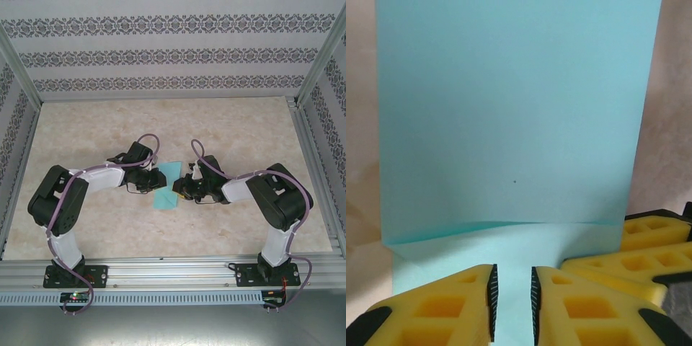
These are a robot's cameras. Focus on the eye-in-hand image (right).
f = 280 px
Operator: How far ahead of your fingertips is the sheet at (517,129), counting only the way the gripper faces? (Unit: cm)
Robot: about 3.9cm
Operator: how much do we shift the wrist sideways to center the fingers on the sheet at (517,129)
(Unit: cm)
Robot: right 0.1cm
